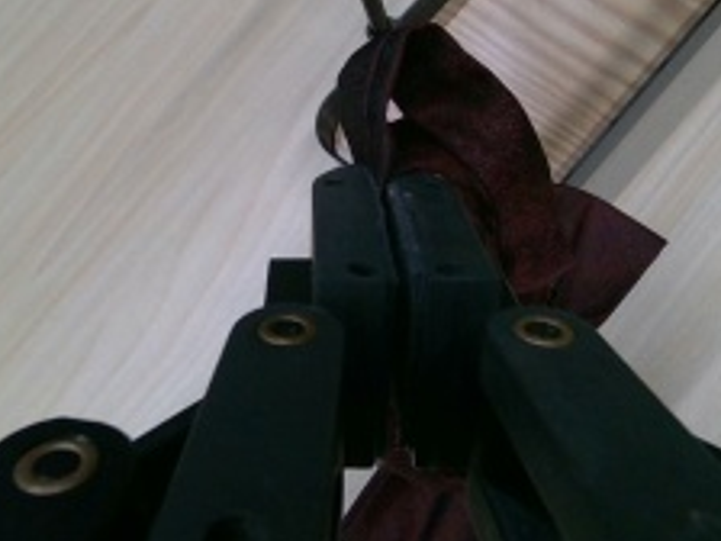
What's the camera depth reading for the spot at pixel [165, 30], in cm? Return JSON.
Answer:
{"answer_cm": 35.4}
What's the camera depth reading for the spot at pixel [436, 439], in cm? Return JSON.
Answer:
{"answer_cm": 8.8}
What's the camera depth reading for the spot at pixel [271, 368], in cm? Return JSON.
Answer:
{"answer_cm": 6.9}
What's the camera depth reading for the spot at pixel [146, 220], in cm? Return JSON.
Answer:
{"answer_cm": 32.9}
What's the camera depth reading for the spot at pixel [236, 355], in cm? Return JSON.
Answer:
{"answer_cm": 7.1}
